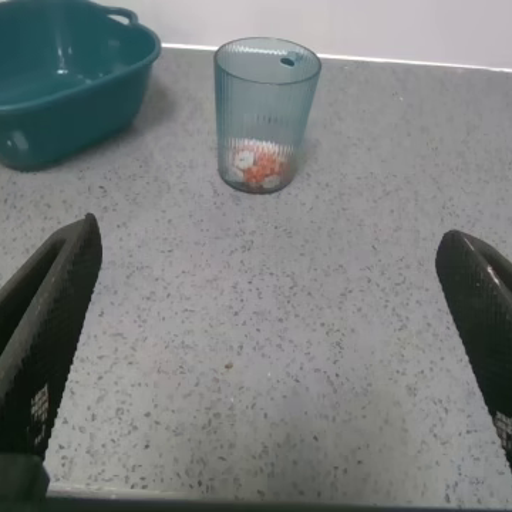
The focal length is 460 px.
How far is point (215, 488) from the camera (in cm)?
24.7
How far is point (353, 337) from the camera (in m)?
0.317
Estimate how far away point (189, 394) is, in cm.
28.3
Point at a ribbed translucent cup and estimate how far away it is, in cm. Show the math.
Pixel: (266, 68)
Edges: (268, 39), (268, 192)
Span in the image = 192 − 39 = 153 px
Physical span ≈ 13.0 cm
Depth = focal length × physical span / span in the image = 460 × 13.0 / 153 = 39.1 cm
